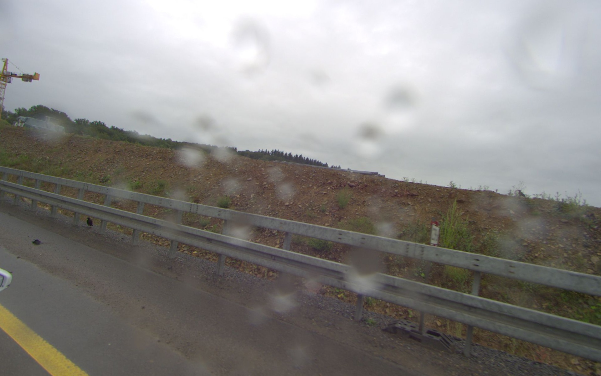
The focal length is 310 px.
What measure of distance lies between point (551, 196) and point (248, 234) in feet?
34.5

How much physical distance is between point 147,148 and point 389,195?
60.5ft

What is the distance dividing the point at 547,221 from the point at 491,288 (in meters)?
3.34

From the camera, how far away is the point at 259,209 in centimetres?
1269

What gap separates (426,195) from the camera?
11779 mm

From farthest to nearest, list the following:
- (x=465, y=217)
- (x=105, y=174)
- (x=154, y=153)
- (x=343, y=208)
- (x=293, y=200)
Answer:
(x=154, y=153)
(x=105, y=174)
(x=293, y=200)
(x=343, y=208)
(x=465, y=217)

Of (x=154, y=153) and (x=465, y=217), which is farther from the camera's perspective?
(x=154, y=153)

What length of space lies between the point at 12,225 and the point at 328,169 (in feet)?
37.2

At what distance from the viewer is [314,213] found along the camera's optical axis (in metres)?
11.9

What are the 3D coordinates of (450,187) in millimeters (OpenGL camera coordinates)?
(5789, 342, -12039)

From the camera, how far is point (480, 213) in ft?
33.7

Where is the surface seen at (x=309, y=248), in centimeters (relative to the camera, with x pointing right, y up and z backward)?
(26, -165, -1024)

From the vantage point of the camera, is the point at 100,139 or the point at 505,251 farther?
the point at 100,139

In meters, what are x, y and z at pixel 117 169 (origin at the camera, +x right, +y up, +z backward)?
(-11.66, 1.66, -19.50)

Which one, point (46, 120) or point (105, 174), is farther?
point (46, 120)

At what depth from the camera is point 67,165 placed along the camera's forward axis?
20.7 m

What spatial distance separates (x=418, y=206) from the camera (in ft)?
37.0

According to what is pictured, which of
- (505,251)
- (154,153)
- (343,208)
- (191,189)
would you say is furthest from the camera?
(154,153)

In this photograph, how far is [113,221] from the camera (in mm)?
6694

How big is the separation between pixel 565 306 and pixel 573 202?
171 inches

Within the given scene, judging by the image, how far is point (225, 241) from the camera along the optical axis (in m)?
11.3

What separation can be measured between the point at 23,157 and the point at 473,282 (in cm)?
3140

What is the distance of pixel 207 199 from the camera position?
47.0ft
